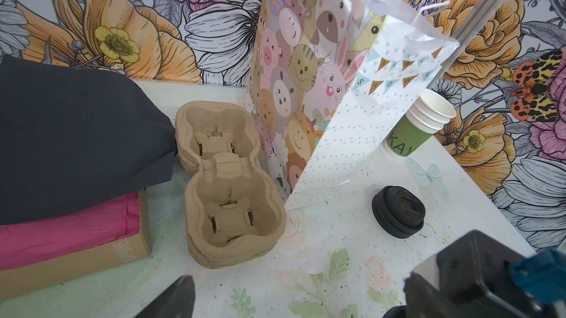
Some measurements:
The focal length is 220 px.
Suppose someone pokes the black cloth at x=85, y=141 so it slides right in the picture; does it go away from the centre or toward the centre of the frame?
toward the centre
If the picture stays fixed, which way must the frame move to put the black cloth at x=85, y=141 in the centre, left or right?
left
